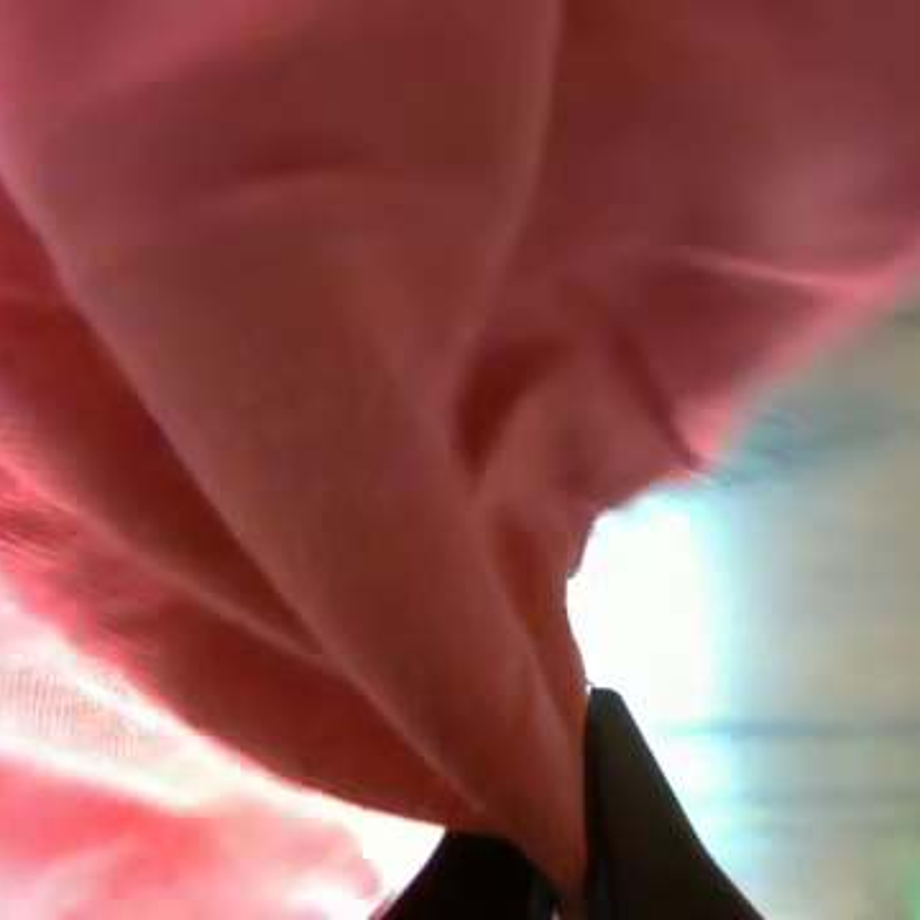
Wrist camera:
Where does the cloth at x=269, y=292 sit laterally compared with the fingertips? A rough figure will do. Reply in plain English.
For the fingers to line up with the cloth, the hand should shift 4 cm to the left.
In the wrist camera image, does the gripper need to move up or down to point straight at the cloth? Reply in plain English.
For the fingers to point right at the cloth, the wrist-cam view says move up.
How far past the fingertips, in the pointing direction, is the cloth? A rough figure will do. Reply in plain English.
The forward distance from the fingertips along the gripper's pointing direction to the cloth is 3 cm.
